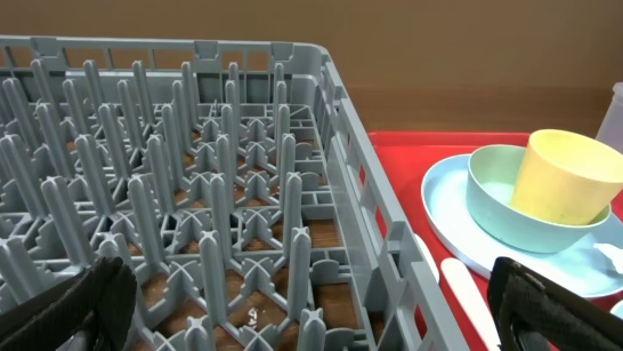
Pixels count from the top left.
After the white utensil handle located at (x=456, y=274) and the yellow cup located at (x=553, y=194) trade places, the white utensil handle located at (x=456, y=274) ends up on which side of where it started in the image, left or right? Answer: Right.
To carry something from the yellow cup located at (x=553, y=194) over to the white utensil handle located at (x=456, y=274), which direction in the camera image does the arm travel, right or left? Answer: Left.
